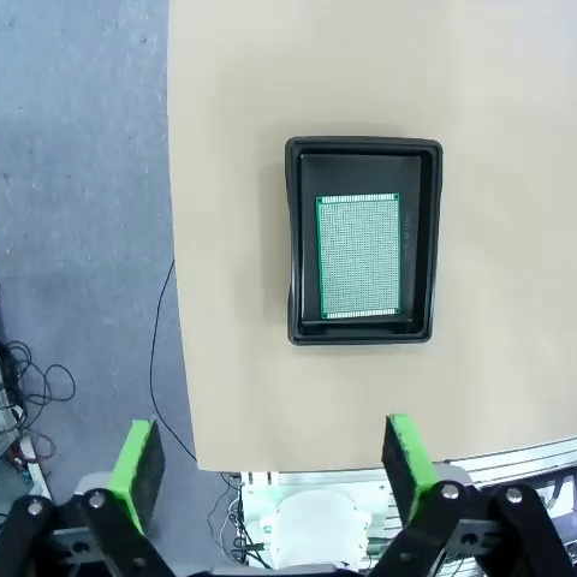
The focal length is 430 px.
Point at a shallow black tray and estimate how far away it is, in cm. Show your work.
Location: (325, 165)
Edge pixels: (363, 137), (363, 343)
Apparent size = 343 - 137 = 206 px
Physical size ≈ 18.8 cm
Depth = focal length · physical size / apparent size = 430 · 18.8 / 206 = 39.2 cm
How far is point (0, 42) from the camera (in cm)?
108.4
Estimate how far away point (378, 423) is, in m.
0.460
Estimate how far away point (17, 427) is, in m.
1.380
